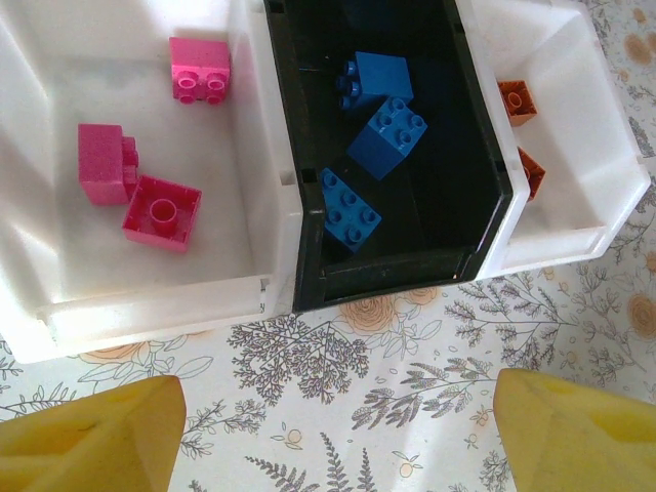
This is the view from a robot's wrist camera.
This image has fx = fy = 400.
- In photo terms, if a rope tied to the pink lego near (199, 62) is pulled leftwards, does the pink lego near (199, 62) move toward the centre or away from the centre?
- away from the centre
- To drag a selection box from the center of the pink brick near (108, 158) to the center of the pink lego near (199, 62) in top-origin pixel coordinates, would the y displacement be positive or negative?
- negative
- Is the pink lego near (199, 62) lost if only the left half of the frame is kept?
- no
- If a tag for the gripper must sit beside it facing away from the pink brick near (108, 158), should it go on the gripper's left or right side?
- right
